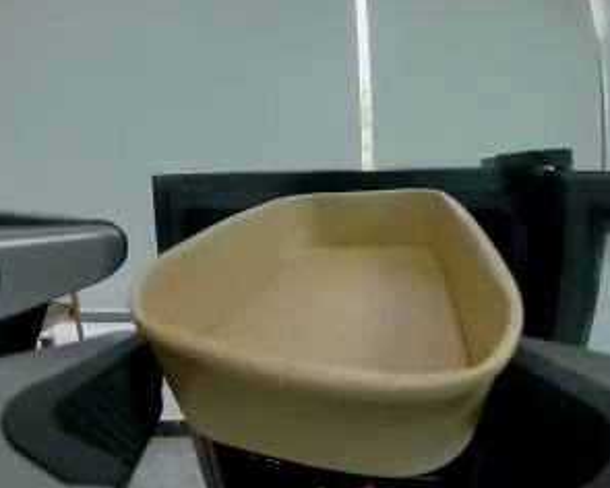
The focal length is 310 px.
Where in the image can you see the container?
[331, 305]

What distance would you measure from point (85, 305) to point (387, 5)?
6.136ft

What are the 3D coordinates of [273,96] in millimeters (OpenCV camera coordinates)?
(-124, -569, 1113)

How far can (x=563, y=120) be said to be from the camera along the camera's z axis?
4.491ft

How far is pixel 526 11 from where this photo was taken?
3.821 ft

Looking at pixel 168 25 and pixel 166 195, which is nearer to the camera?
pixel 166 195

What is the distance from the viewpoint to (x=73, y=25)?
0.897 m

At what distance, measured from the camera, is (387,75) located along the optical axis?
115.6cm

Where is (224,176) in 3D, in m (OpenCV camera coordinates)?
(-0.078, -0.063, 0.291)

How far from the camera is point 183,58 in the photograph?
1.017 m

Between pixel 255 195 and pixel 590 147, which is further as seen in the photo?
pixel 590 147

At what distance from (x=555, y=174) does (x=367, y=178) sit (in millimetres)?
148

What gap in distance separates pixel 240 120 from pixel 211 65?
24.9cm

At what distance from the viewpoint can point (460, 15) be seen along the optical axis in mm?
1127

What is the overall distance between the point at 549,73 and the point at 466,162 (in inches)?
31.64

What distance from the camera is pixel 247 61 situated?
105.8cm

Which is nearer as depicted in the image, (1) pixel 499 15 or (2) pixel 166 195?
(2) pixel 166 195

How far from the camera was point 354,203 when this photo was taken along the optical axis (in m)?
0.151
